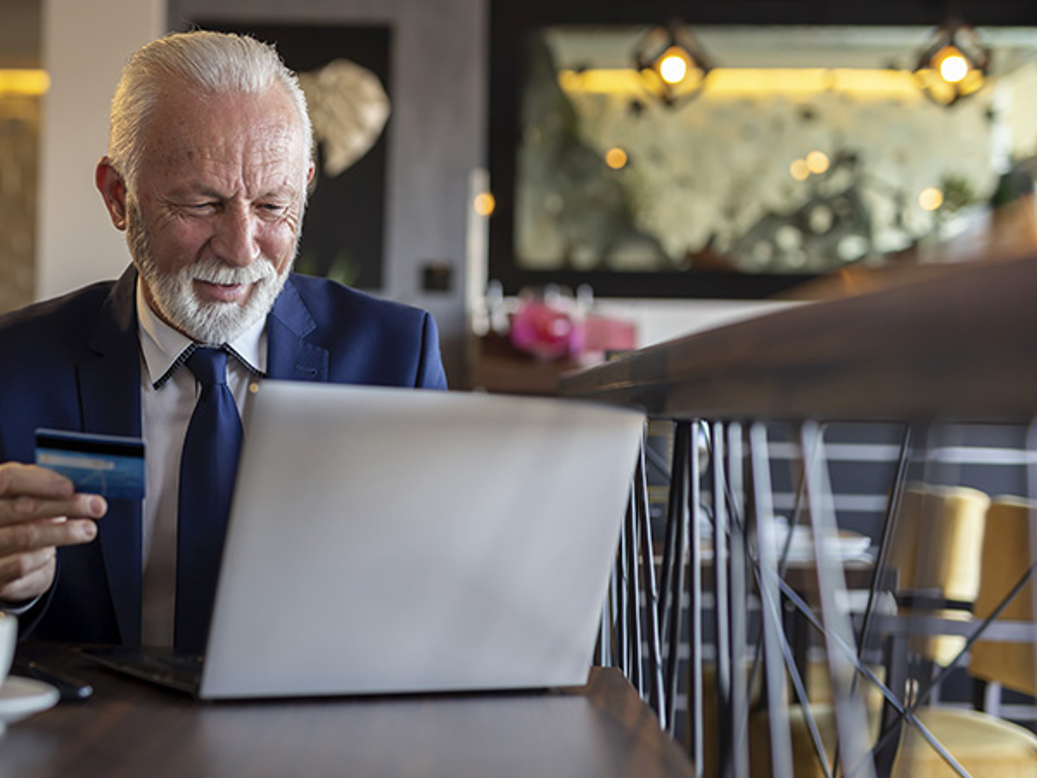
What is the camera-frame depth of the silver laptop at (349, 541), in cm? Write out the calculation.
Opposite edges: (146, 656), (584, 684)
Real size parallel to the image plane ≈ 28.1 cm
Size in pixels = √((584 − 146)² + (684 − 656)²) = 439 px
Focal length ≈ 1380 px
Depth = focal length × real size ÷ size in pixels = 1380 × 28.1 ÷ 439 = 88.3 cm
